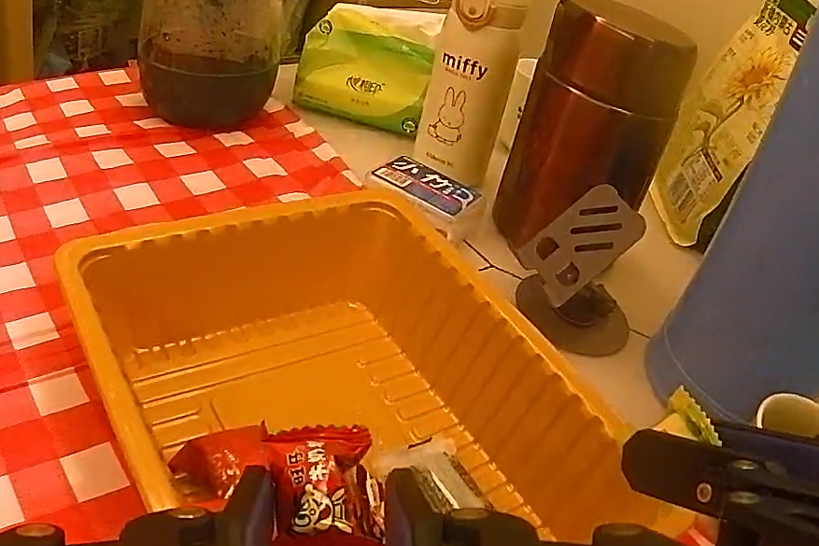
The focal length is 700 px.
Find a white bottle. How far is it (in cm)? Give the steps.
Pixel: (477, 49)
Opposite edges: (434, 63), (510, 84)
Size in the image = √((510 - 434)² + (84 - 63)²) = 79 px
Physical size ≈ 6.3 cm
Distance from the camera = focal length · physical size / size in the image = 700 · 6.3 / 79 = 55.8 cm
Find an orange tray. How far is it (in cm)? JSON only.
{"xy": [327, 310], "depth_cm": 43.5}
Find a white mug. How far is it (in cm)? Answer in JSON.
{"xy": [783, 412], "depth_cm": 34.4}
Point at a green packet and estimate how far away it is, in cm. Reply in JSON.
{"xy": [368, 62], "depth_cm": 63.0}
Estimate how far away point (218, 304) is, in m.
0.396
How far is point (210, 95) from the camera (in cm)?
56.5
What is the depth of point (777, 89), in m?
0.507
